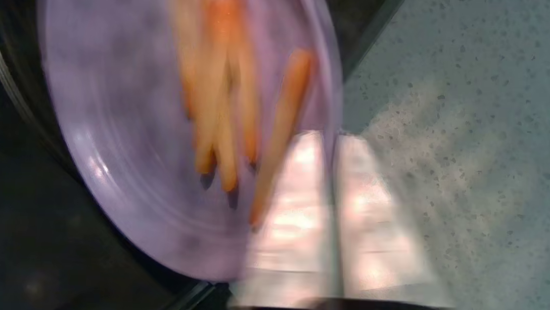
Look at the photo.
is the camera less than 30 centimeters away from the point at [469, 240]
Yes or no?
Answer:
yes
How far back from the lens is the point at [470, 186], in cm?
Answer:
around 19.0 centimeters
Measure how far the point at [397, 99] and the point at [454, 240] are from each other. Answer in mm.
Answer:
around 99 millimeters
